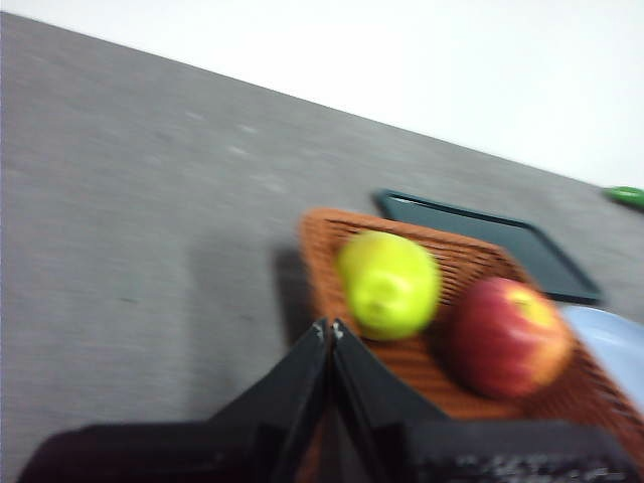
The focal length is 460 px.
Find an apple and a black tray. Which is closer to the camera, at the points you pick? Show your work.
Apple: pixel (389, 276), depth ≈ 27.0 cm
Black tray: pixel (553, 269), depth ≈ 56.9 cm
Compare the depths: 27.0 < 56.9
Closer: apple
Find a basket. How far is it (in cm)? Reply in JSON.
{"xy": [585, 396], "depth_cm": 29.5}
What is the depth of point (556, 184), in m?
0.94
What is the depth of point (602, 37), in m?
0.84
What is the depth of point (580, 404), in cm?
29.5
